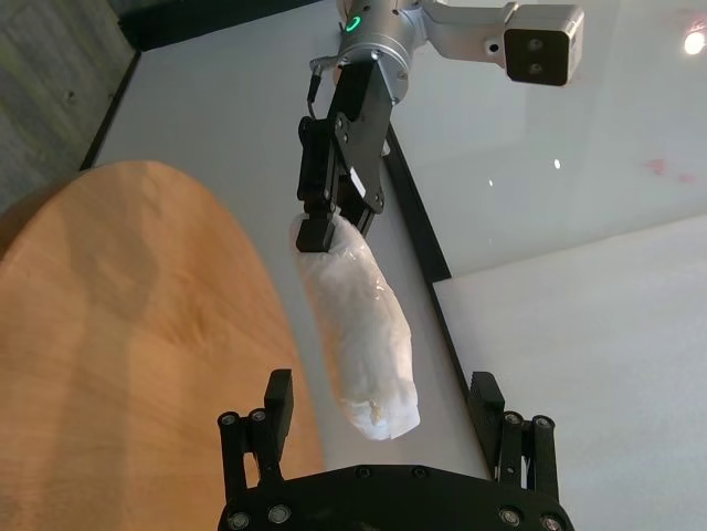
**Along the viewing direction, how far away is the pouch at 359,326?**
21.0 cm

**What's the straight distance from the pouch at 359,326 over to point 124,420?**
15.2 cm

**What's the distance to point 467,290 from the camera position?**
82.2 cm

**With point 259,427 as zero, what's the depth of point 610,100?**
98.8 cm

**Which is farther away in this picture, point 124,420 or point 12,157?**
Point 12,157

**Which of these two is further from the camera: point 56,319, point 295,505?**
Point 56,319

